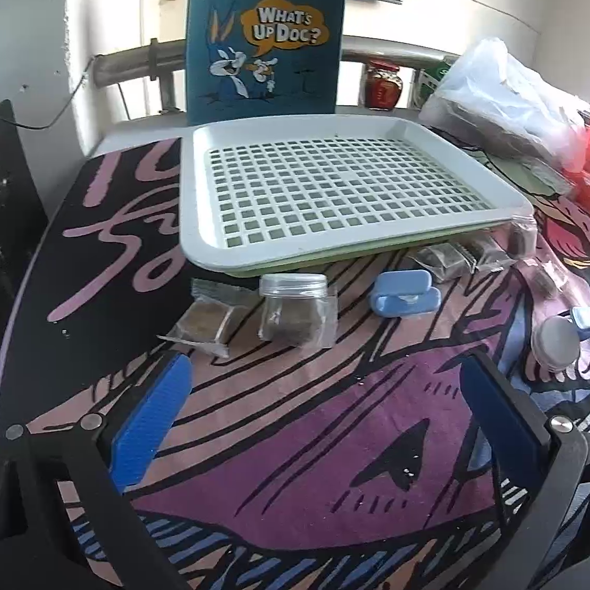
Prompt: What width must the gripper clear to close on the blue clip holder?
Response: Around 2.8 centimetres, I'd say.

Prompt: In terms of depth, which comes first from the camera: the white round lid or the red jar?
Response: That would be the white round lid.

